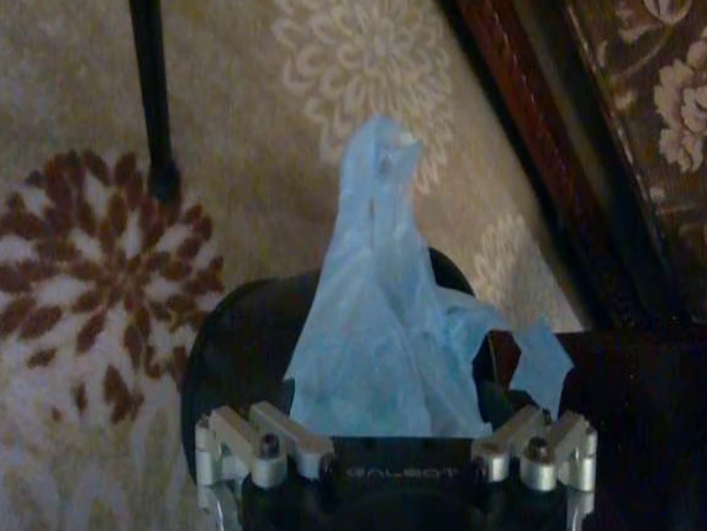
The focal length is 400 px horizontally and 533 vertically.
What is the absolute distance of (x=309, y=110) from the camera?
617 mm

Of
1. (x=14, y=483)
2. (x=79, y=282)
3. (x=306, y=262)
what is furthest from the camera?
(x=306, y=262)

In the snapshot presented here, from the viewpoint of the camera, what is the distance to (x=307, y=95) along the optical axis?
2.028 feet

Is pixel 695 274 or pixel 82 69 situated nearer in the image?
pixel 82 69

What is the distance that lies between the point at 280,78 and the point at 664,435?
27.27 inches

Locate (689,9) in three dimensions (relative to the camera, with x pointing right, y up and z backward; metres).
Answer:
(0.503, 0.288, -0.576)

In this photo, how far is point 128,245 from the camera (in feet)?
1.434

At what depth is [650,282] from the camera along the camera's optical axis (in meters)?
1.028

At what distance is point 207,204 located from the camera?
0.499 meters

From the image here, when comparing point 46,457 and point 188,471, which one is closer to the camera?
point 46,457

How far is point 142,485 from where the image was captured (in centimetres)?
41.8

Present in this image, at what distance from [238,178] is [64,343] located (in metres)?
0.234

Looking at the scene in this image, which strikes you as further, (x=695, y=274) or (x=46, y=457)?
(x=695, y=274)

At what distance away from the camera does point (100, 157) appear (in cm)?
42.9

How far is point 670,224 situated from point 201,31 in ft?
2.957

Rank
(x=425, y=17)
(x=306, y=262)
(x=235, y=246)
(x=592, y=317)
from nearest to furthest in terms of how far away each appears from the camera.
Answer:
(x=235, y=246)
(x=306, y=262)
(x=425, y=17)
(x=592, y=317)

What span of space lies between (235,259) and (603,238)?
36.60 inches

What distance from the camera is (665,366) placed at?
601mm

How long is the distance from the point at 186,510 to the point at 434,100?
0.691 meters

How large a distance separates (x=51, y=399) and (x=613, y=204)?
1072 millimetres

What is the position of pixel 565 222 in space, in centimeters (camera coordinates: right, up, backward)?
(54.7, 8.2, -101.1)

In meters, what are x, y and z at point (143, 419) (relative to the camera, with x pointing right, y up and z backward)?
(-0.217, -0.120, -0.426)

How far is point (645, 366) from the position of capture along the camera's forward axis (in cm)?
62.1
